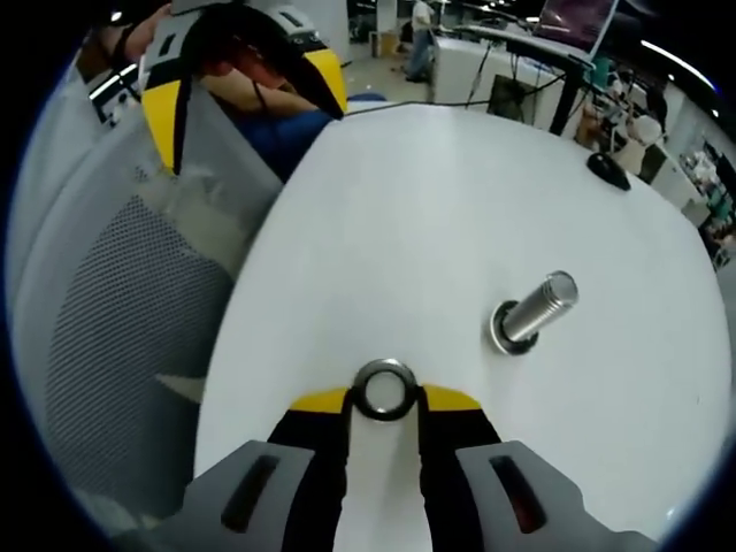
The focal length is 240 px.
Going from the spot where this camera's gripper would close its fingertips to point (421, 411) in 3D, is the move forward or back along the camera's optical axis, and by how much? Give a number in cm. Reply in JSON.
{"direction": "back", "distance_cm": 3.0}

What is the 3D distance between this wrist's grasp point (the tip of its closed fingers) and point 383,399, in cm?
0.9

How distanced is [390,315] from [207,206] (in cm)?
18.6

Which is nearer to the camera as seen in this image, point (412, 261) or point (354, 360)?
point (354, 360)

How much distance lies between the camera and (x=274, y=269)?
0.176 meters

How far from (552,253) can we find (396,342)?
15.8cm

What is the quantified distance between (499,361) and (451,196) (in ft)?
0.488

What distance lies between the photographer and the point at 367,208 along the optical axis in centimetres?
20.2

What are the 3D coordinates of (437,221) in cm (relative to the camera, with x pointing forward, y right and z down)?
(19.2, 5.0, -4.8)

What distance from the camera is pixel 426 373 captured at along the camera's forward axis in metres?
0.135

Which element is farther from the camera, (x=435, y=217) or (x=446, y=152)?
(x=446, y=152)

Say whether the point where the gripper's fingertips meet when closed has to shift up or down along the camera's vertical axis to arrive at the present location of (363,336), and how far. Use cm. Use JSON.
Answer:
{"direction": "up", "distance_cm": 2.7}

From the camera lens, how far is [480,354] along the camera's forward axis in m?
0.138

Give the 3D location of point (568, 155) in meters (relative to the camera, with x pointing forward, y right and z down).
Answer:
(0.265, 0.315, -0.203)

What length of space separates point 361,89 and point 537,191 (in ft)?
10.633

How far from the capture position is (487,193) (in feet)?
0.688

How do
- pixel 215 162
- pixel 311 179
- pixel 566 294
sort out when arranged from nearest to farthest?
1. pixel 566 294
2. pixel 215 162
3. pixel 311 179

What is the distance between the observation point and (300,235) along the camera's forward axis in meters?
0.192

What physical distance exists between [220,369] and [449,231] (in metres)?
0.203

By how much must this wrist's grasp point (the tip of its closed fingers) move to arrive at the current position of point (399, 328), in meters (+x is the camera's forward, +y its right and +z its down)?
(0.024, 0.010, -0.031)

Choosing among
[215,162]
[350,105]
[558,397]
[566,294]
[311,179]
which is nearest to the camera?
[566,294]

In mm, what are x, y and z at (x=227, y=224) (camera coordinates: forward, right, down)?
(198, -143, -53)

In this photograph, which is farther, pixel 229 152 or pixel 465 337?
pixel 229 152

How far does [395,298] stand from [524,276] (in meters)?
0.103

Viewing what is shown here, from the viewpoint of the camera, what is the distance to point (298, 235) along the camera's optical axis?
19.2cm

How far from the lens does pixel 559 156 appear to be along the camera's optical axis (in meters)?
0.259

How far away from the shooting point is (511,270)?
16.6 cm
